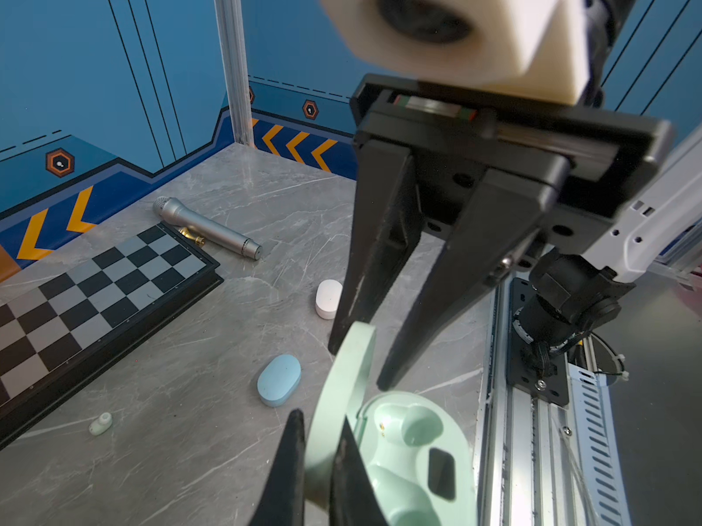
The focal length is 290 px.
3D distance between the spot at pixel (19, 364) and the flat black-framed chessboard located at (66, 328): 5.3 cm
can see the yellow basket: 0
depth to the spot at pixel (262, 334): 41.5 cm
